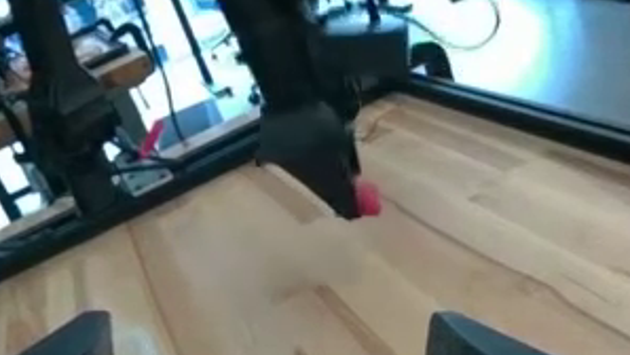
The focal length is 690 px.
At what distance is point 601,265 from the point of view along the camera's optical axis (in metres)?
0.433

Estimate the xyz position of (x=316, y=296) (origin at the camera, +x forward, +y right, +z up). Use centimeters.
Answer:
(50.1, -0.1, -8.8)

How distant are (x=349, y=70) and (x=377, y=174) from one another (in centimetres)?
18.1

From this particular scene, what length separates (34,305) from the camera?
64.4cm

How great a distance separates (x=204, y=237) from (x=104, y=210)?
16.0 centimetres

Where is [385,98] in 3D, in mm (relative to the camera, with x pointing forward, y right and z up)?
(840, 80, 93)

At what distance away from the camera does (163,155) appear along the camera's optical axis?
833 mm

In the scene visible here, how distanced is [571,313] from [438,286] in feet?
0.292

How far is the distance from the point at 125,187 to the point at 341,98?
0.380 m

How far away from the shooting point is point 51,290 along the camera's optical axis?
2.171 ft

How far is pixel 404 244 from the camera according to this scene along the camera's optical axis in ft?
1.727

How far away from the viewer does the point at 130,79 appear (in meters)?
1.713

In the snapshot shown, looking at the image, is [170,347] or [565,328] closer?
[565,328]

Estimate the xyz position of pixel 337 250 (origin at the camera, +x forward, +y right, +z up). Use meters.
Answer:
(0.553, 0.016, -0.059)

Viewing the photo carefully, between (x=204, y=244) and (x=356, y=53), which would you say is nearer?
(x=356, y=53)

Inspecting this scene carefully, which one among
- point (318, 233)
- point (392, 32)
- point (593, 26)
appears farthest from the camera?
point (593, 26)

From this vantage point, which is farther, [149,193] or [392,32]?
[149,193]

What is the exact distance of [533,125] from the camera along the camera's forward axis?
0.621 m

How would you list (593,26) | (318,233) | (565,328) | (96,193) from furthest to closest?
(593,26), (96,193), (318,233), (565,328)

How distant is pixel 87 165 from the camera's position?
0.725m

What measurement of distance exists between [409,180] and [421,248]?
0.389 feet

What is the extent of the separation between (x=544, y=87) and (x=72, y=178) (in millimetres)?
2391

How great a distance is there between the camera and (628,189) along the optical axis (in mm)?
499
